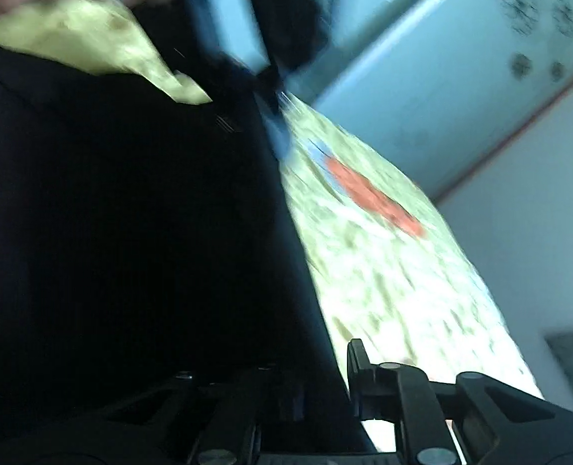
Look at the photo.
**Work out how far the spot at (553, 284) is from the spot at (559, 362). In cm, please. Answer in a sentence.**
In the real scene, the spot at (553, 284) and the spot at (559, 362) are separated by 31.4 centimeters, point to point.

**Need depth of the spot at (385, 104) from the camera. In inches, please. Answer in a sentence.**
Along the camera's viewing axis, the spot at (385, 104) is 41.2 inches out.

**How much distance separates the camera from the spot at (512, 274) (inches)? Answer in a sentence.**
The spot at (512, 274) lies at roughly 52.4 inches from the camera.

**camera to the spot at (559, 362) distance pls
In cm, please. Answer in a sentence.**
The range from the camera to the spot at (559, 362) is 107.7 centimeters.

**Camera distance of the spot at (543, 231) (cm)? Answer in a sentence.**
Looking through the camera, the spot at (543, 231) is about 128.4 centimeters away.

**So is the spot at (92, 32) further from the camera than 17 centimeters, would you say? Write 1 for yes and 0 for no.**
1

